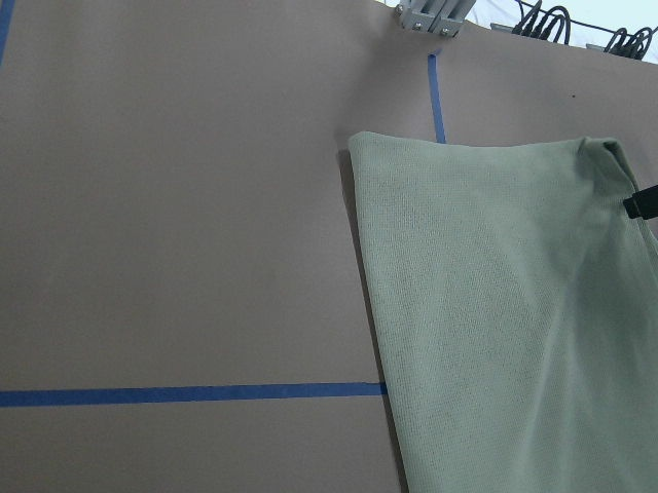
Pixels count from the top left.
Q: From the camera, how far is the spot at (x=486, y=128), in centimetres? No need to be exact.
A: 50 centimetres
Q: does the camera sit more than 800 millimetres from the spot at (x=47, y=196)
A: no
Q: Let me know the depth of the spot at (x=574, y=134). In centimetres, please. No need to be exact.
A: 54 centimetres
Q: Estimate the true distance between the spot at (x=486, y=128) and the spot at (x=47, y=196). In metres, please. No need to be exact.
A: 0.41 metres
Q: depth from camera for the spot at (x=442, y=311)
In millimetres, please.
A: 410 millimetres
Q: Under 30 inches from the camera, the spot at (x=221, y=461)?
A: yes
